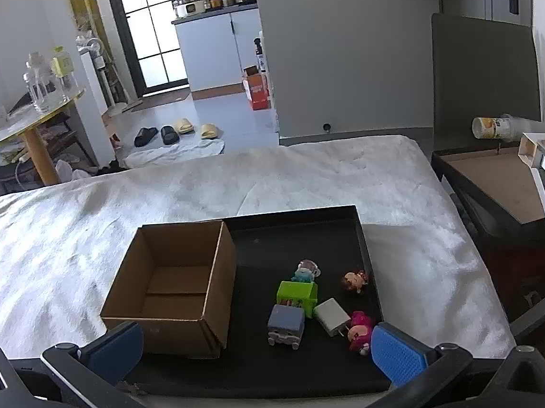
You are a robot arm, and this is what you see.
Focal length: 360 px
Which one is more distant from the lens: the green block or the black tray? The black tray
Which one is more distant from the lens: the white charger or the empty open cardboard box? The empty open cardboard box
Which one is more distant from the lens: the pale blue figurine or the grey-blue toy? The pale blue figurine
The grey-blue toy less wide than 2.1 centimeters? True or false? False
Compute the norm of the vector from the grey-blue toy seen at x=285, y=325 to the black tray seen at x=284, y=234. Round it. About 23 centimeters
